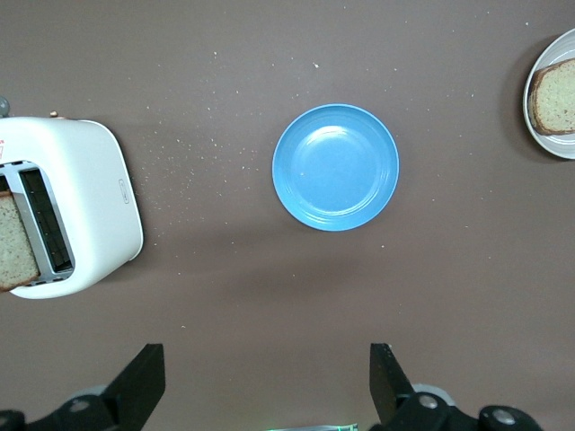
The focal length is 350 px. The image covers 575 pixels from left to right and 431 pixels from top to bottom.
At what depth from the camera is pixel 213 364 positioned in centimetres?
63.7

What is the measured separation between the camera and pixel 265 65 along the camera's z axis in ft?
1.741

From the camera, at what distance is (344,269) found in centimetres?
60.3

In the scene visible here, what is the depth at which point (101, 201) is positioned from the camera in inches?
18.00

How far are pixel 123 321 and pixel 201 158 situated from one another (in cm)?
32.5

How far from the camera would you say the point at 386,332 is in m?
0.629

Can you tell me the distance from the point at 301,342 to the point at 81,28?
618 millimetres

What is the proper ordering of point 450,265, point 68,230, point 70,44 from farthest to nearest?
point 450,265
point 70,44
point 68,230

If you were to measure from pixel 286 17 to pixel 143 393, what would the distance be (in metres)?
0.537

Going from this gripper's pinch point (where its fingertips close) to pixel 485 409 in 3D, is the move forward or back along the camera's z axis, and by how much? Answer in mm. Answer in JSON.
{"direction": "back", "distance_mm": 65}

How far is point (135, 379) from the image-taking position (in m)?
0.123

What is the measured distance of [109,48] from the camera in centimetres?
52.1

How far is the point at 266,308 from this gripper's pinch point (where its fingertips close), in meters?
0.462

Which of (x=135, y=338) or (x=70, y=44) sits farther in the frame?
(x=135, y=338)

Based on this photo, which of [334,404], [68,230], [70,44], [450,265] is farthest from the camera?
[334,404]

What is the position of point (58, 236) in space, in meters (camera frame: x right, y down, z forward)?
(-0.290, 0.022, 0.433)

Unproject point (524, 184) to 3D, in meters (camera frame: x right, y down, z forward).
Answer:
(0.391, -0.058, 0.577)

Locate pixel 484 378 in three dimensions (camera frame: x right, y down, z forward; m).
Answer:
(0.367, 0.301, 0.652)

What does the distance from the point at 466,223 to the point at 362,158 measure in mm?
215

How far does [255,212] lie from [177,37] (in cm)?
29.2

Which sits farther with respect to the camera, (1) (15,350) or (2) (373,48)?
(1) (15,350)

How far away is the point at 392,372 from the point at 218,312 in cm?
53.2

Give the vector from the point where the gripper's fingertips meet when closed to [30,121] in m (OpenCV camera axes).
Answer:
(-0.287, -0.174, 0.231)

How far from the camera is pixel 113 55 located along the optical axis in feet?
1.717

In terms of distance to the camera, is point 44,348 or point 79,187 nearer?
point 79,187

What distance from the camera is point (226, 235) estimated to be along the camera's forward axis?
0.586m

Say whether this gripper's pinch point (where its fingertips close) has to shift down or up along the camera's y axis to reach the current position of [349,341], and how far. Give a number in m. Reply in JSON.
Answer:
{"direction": "down", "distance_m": 0.160}
